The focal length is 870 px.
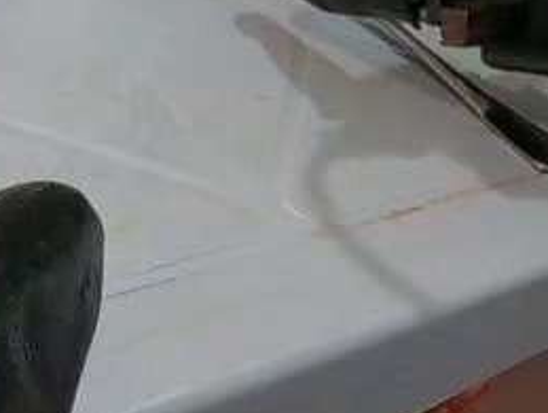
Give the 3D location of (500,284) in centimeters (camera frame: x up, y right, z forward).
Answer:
(-1.9, 5.6, 21.0)

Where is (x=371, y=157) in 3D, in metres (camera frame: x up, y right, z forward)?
(0.014, 0.028, 0.244)

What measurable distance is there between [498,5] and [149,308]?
4.85 inches

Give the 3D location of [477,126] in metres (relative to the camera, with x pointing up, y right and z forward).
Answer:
(0.025, 0.064, 0.268)

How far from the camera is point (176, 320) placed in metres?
0.182

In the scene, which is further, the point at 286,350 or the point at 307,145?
the point at 307,145

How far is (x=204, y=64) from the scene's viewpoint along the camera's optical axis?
0.892 ft

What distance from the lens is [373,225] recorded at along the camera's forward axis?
0.220 m

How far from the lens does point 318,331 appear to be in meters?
0.187

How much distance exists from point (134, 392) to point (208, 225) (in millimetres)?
55

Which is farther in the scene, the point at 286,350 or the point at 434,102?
the point at 434,102

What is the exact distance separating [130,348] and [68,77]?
107 mm

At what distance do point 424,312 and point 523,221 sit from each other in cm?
5.0

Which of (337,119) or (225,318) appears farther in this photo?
(337,119)

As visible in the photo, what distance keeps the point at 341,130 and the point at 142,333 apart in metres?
0.101

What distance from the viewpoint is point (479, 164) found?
0.251 m

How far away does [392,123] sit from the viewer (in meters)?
0.261

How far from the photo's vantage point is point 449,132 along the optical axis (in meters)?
0.263

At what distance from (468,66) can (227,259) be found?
0.475 feet

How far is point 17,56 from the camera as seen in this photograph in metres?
0.257

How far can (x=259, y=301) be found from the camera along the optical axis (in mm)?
191
